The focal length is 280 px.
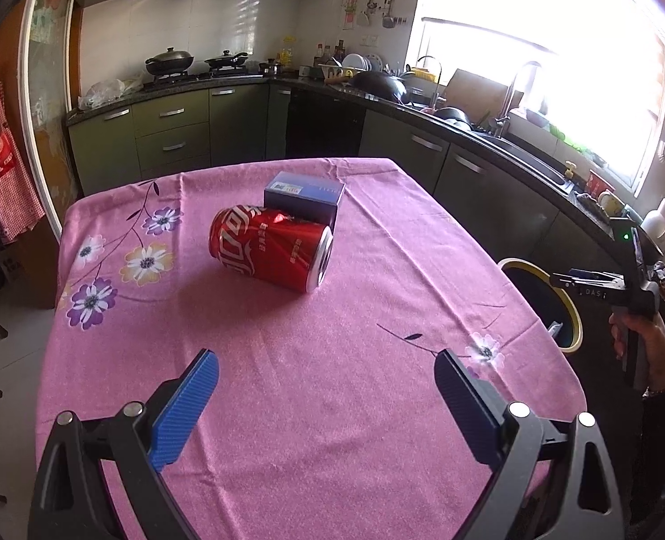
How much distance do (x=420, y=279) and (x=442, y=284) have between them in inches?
1.17

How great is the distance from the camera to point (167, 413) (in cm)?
6.6

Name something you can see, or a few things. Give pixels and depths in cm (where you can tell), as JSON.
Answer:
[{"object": "blue box", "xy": [303, 199], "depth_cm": 26.3}, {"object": "bin", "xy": [567, 307]}, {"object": "red soda can", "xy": [269, 247], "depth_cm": 24.0}]

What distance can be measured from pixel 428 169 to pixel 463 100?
1.957ft

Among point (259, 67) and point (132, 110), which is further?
point (259, 67)

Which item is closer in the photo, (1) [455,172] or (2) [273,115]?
(1) [455,172]

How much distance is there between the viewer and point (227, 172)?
0.409 meters

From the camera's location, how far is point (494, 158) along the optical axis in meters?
0.672

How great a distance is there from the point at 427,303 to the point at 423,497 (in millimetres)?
201

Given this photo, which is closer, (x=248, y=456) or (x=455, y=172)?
(x=248, y=456)

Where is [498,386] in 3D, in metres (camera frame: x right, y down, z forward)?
(0.169, 0.116, 0.223)

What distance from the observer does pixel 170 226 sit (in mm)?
327

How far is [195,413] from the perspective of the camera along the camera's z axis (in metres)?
0.084

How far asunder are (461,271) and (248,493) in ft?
1.138

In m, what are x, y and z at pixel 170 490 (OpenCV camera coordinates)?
(-0.113, 0.155, 0.121)

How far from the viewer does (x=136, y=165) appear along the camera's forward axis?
4.109 feet

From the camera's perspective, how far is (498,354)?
0.253m

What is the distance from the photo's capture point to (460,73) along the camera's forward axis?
1062 mm
